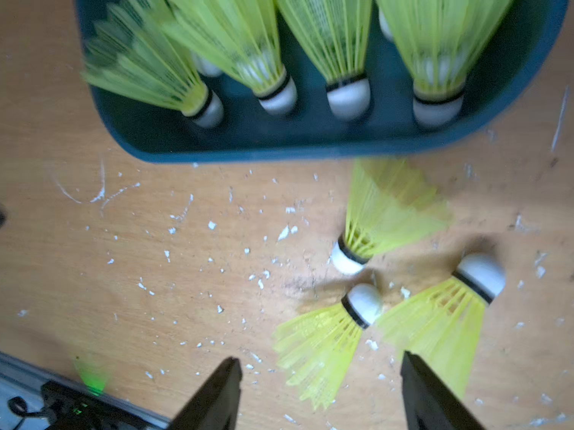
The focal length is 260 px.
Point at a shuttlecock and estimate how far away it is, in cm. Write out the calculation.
Pixel: (316, 340)
Edge pixels: (292, 319), (354, 353)
Span in pixels = √((354 - 292)² + (353 - 319)²) = 71 px
True span ≈ 5.3 cm
Depth = focal length · true span / span in pixels = 260 · 5.3 / 71 = 19.4 cm
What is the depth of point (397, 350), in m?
0.195
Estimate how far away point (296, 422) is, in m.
0.242
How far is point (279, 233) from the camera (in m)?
0.210
